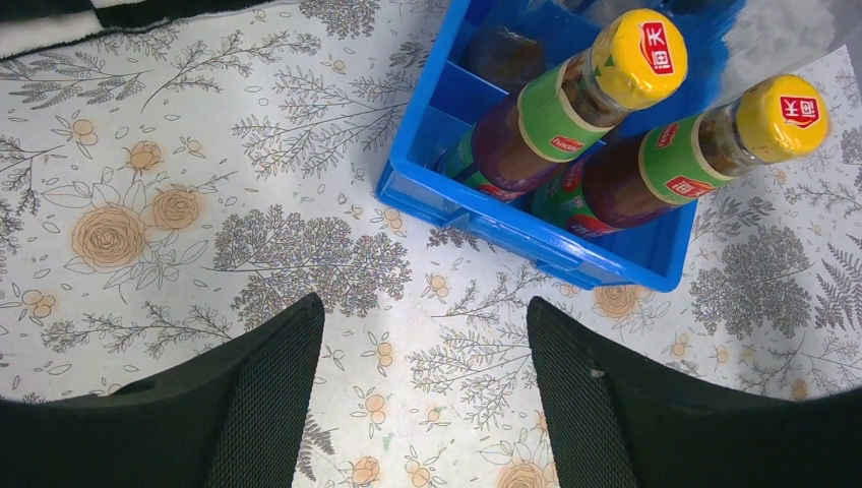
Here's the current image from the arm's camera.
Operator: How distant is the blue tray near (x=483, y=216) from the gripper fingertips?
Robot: 11.1 cm
